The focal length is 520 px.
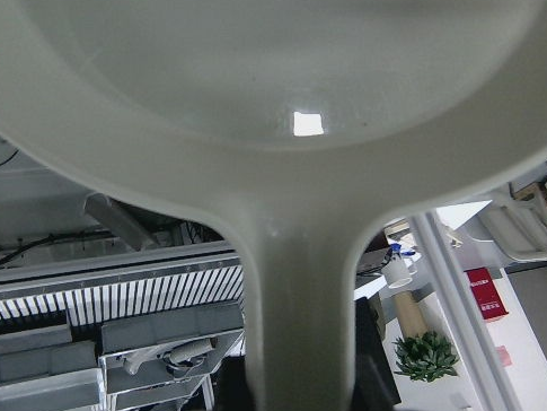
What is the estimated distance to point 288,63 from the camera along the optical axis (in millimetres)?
196

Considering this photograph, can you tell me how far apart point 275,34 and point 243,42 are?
13mm

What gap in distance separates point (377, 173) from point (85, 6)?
4.53 inches

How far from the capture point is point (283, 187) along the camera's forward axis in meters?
0.163

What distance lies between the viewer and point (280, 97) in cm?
19.6

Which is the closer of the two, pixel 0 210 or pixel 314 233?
pixel 314 233

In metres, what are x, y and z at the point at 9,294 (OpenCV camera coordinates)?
(-0.554, 0.186, 1.087)

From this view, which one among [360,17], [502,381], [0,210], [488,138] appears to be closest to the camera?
[488,138]

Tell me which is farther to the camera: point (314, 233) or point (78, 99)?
point (78, 99)

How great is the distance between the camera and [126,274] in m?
1.166

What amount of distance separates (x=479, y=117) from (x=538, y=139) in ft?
0.087

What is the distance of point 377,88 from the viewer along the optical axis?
0.643 feet

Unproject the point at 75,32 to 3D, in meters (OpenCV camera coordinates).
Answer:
(-0.069, -0.060, 0.179)

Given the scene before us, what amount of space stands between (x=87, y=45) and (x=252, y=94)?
6.1 cm

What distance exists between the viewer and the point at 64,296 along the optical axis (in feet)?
3.767

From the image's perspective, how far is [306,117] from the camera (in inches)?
7.72

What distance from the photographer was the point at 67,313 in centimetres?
124.3

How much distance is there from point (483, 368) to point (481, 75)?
1.790 ft

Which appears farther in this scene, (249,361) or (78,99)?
(78,99)

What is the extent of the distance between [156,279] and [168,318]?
0.255m

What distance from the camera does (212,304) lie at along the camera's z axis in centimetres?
147.1

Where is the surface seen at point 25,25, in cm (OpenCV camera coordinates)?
(-8.1, -5.9, 16.9)

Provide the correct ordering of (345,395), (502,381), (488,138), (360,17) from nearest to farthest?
1. (345,395)
2. (488,138)
3. (360,17)
4. (502,381)
